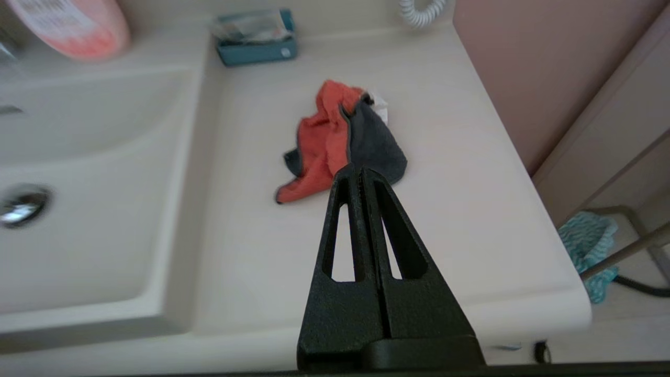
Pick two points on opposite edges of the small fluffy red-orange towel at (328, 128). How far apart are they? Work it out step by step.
Real size ~ 15.3 cm
Edge pixels: (306, 196), (343, 83)
Size in the image = sqrt((343 - 306)**2 + (196 - 83)**2) = 119 px
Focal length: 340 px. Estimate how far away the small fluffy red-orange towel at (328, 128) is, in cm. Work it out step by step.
Depth = focal length * real size / size in the image = 340 * 15.3 / 119 = 43.7 cm
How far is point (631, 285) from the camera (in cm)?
103.2
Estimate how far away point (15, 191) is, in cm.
51.4
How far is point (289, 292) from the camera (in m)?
0.343
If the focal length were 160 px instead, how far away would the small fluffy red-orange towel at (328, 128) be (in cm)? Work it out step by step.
Depth = focal length * real size / size in the image = 160 * 15.3 / 119 = 20.6 cm
